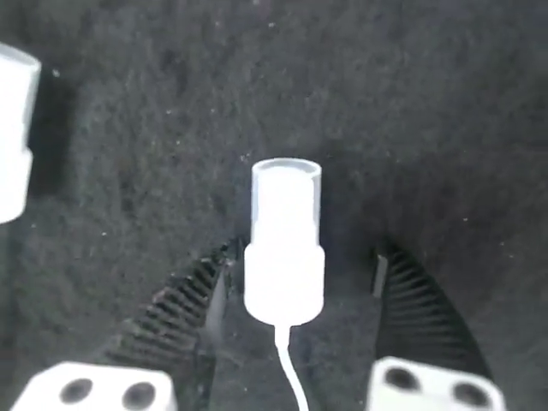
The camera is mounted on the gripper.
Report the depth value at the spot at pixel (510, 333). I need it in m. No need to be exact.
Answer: The camera is separated from the spot at pixel (510, 333) by 0.12 m.
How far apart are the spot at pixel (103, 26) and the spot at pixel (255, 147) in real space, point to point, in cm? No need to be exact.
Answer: The 3D distance between the spot at pixel (103, 26) and the spot at pixel (255, 147) comes to 4 cm.
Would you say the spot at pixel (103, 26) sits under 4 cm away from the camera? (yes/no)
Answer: No.
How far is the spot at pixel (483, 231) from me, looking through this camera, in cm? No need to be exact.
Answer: Relative to the camera, the spot at pixel (483, 231) sits at a depth of 10 cm.
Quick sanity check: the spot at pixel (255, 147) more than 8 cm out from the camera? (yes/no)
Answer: Yes.
